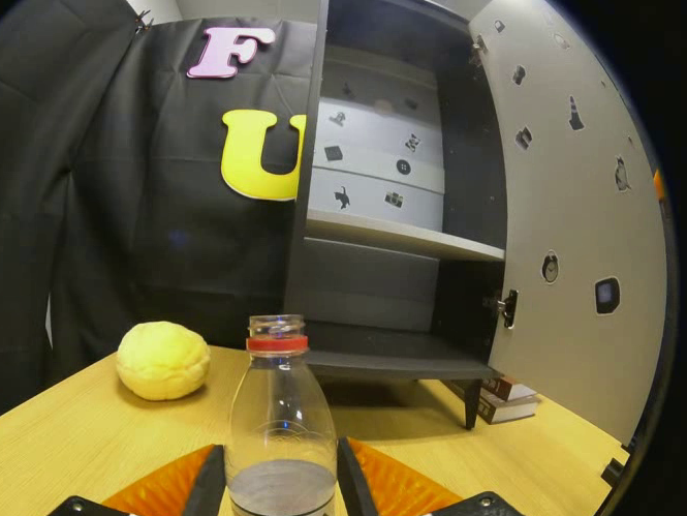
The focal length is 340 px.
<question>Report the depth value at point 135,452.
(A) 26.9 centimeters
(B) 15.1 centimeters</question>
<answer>(A) 26.9 centimeters</answer>
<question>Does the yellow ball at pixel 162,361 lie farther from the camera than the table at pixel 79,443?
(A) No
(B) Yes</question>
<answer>(B) Yes</answer>
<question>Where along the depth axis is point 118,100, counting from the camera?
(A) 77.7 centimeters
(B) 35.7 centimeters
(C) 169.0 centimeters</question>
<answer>(A) 77.7 centimeters</answer>
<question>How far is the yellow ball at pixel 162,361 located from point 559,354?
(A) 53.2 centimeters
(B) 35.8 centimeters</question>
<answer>(A) 53.2 centimeters</answer>
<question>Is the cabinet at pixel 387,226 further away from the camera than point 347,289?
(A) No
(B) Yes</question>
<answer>(A) No</answer>
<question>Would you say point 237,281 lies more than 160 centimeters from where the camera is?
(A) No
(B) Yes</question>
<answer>(A) No</answer>
